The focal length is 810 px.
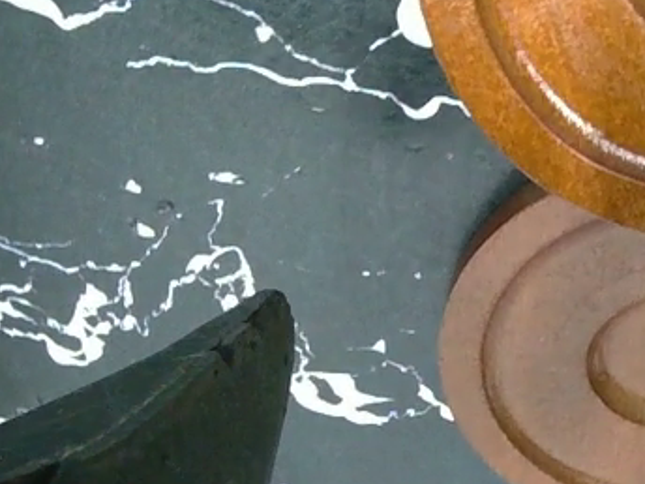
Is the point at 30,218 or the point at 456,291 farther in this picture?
the point at 30,218

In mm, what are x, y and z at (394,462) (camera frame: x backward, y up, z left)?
(-229, -61, -21)

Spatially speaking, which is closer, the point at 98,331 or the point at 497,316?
the point at 497,316

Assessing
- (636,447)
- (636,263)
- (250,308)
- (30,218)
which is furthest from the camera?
(30,218)

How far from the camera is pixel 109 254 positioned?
21.5 cm

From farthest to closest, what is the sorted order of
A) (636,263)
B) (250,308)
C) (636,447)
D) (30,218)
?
(30,218), (636,447), (636,263), (250,308)

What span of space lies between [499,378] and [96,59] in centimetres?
11.5

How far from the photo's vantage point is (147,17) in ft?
0.579

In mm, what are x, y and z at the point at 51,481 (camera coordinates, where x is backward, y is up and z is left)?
(-75, -20, 22)

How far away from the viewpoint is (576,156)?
0.146 m

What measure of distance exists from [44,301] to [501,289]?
0.123 meters

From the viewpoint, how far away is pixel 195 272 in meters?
0.211

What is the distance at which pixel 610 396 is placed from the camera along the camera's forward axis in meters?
0.188

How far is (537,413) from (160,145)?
4.27 inches

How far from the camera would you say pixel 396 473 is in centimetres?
23.1

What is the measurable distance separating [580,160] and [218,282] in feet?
0.329

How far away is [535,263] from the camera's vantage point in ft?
0.558

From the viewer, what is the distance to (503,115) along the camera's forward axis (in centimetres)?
14.5

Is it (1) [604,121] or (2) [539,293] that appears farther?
(2) [539,293]

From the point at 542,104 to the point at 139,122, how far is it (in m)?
0.093

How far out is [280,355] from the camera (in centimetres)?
14.9

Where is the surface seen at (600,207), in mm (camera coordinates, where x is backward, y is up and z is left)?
(-149, 7, -53)

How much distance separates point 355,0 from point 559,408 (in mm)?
106
